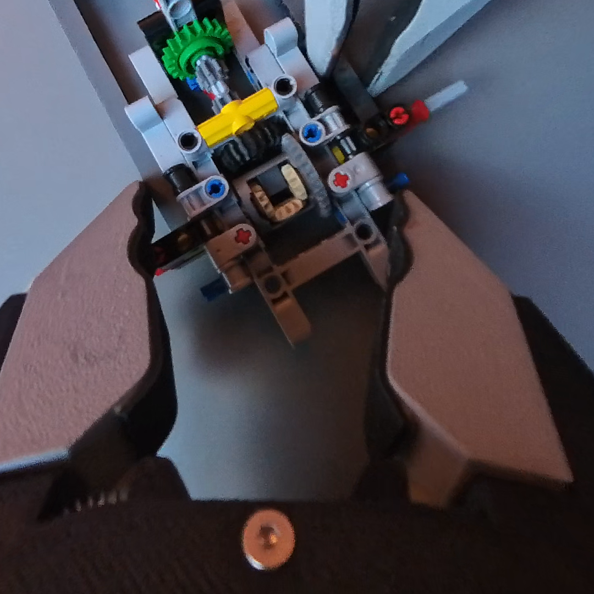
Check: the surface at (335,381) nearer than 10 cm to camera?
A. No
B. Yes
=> A
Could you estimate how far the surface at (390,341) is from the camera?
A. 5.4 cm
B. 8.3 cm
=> B
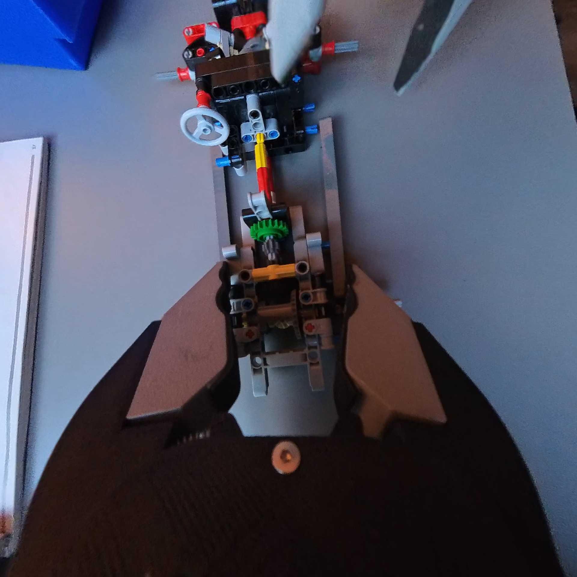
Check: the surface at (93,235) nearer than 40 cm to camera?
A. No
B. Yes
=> B
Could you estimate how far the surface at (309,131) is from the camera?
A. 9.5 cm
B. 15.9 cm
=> B
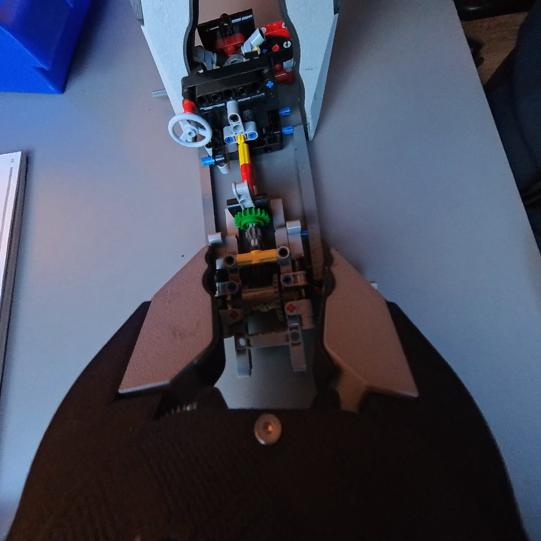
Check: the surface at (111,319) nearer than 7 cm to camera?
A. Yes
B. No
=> B
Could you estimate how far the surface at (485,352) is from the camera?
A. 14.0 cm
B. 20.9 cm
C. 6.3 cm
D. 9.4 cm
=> A
